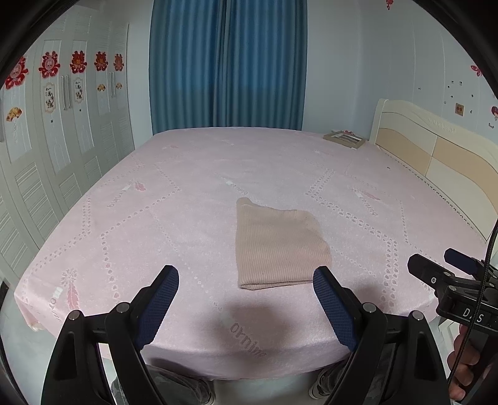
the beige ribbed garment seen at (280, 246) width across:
20.6 cm
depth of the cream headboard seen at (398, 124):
118.3 cm
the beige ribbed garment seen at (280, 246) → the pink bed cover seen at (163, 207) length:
41.2 cm
